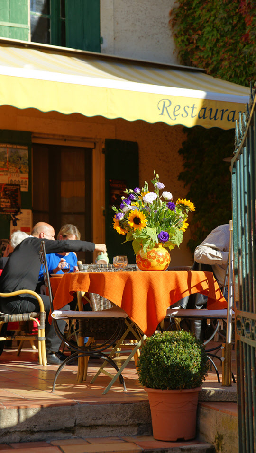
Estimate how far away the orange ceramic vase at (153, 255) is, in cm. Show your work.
Edge pixels: (135, 257), (170, 257)
Actual size ≈ 24.8 cm
Size in the image = 170 - 135 = 35 px
Focal length ≈ 1090 px
Depth = focal length * actual size / size in the image = 1090 * 24.8 / 35 = 772.3 cm
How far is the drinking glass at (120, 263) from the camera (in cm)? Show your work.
Edge pixels: (120, 255), (120, 270)
Actual size ≈ 11.8 cm
Size in the image = 270 - 255 = 15 px
Depth = focal length * actual size / size in the image = 1090 * 11.8 / 15 = 857.5 cm
